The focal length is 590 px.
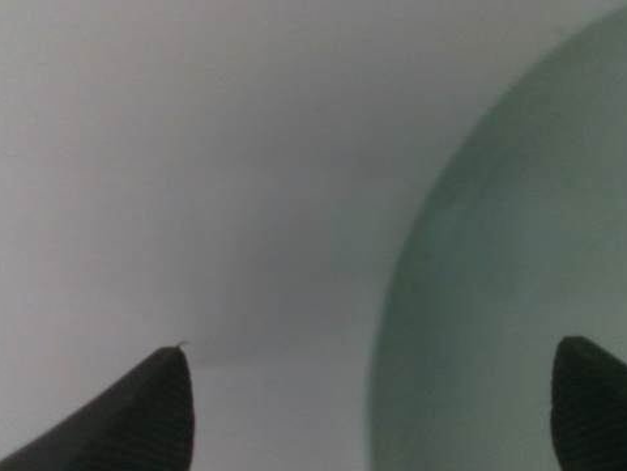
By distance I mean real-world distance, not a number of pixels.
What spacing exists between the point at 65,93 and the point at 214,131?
34 millimetres

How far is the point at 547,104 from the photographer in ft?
0.496

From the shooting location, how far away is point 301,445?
0.482ft

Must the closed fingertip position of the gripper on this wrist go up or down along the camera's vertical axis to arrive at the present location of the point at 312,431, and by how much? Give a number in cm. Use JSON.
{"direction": "down", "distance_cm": 1.9}

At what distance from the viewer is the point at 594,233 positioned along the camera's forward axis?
0.154 metres

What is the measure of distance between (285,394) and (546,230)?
80 mm

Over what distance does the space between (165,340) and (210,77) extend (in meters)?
0.063

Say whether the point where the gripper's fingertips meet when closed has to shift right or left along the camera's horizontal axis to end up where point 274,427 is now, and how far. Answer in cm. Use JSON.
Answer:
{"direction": "left", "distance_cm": 2.2}

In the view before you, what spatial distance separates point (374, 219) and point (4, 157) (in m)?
0.086

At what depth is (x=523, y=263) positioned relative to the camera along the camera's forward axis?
0.152 metres

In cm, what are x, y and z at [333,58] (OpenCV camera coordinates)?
(0.5, -4.3, 14.5)

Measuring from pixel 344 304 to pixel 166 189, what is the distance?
0.051 m

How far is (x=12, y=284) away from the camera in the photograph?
0.139 meters

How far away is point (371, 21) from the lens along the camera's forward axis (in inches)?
5.75

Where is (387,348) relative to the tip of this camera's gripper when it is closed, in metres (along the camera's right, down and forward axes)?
(0.006, 0.000, 0.031)

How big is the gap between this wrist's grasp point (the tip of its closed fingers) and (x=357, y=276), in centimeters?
3.5

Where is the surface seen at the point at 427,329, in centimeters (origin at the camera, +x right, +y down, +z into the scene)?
(2.9, 2.4, 14.9)

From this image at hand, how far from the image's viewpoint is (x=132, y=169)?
141 mm

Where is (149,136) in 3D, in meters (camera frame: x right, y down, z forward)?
(-0.038, -0.023, 0.142)

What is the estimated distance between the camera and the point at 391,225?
0.486ft

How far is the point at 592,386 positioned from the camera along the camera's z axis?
0.315ft

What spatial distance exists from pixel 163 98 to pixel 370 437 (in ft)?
0.317
